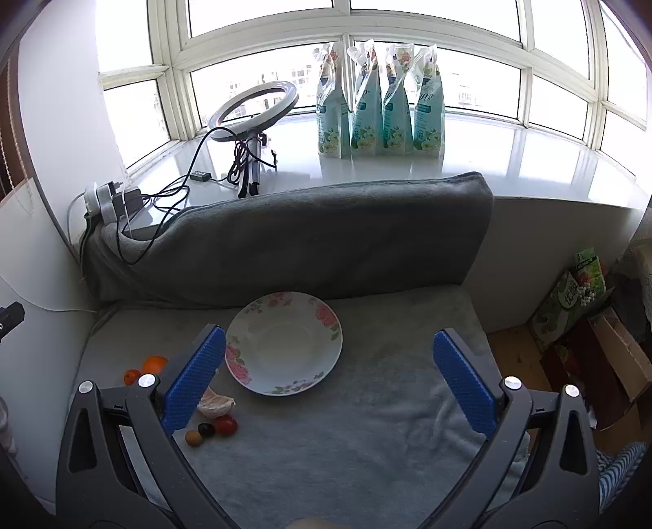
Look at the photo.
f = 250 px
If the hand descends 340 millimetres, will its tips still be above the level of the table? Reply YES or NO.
NO
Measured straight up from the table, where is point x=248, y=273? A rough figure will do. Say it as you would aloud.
eighty-four millimetres
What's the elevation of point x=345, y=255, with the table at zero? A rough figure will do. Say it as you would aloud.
ninety-eight millimetres
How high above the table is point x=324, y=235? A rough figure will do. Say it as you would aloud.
one hundred thirty-eight millimetres
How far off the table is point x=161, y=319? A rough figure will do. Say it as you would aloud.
zero millimetres
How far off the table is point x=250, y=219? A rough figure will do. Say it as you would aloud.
one hundred seventy-five millimetres
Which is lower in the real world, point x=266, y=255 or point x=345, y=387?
point x=345, y=387
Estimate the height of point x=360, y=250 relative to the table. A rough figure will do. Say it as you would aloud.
one hundred five millimetres
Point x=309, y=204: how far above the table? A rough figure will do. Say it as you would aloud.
one hundred eighty-four millimetres
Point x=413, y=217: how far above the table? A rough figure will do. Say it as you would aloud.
one hundred fifty-six millimetres
